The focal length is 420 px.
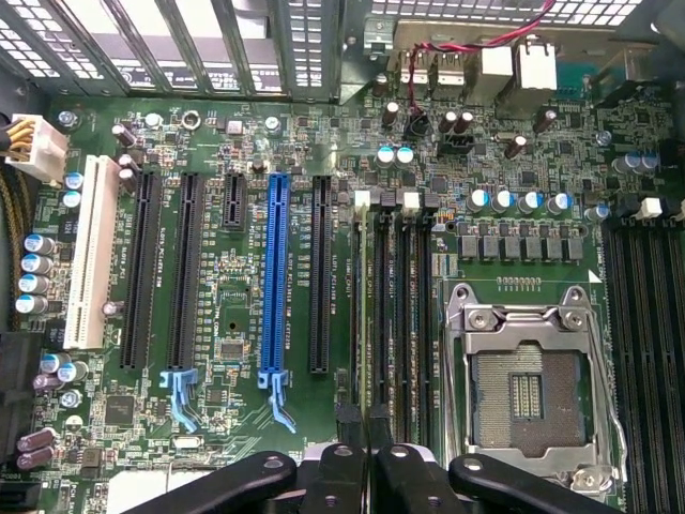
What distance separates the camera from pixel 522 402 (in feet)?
0.633

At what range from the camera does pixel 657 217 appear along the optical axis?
20.2cm

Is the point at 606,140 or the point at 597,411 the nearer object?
the point at 597,411

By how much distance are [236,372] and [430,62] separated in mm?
176

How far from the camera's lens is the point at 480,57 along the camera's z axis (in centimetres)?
19.5

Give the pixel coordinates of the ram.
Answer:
(364, 311)

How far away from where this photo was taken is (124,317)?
186mm

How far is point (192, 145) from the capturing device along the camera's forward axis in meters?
0.209

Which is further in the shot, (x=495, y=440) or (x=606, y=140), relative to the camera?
(x=606, y=140)

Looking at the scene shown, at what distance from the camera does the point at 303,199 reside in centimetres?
20.7

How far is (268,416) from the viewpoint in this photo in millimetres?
189

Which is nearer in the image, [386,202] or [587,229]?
[386,202]

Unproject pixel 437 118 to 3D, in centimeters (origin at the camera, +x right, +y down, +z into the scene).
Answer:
(4.9, -7.4, 21.6)

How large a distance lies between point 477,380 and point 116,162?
201mm

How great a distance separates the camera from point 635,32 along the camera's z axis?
0.625ft

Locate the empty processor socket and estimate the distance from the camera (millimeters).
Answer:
(530,387), 194 millimeters

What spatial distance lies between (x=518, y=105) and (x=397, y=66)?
0.063 m

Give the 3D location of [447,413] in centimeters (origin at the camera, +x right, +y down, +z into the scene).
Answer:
(4.8, 6.9, 19.1)

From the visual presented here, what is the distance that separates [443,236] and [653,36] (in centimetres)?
13.1
